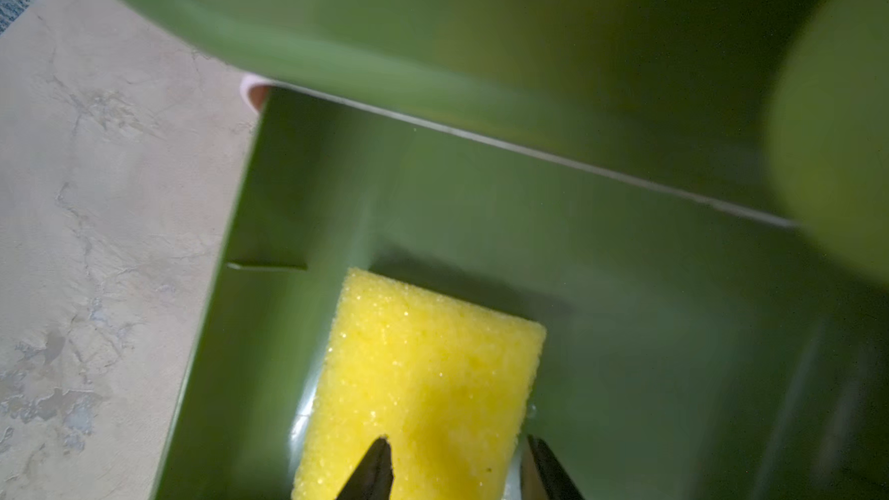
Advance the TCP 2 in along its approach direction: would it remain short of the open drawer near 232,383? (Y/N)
N

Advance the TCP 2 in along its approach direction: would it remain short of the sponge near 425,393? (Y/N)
N

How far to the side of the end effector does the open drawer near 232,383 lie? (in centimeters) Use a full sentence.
The lateral offset of the open drawer near 232,383 from the gripper fingertips is 7.7 cm to the left.

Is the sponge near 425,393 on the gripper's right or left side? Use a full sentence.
For alignment with the sponge near 425,393, the direction of travel is left.

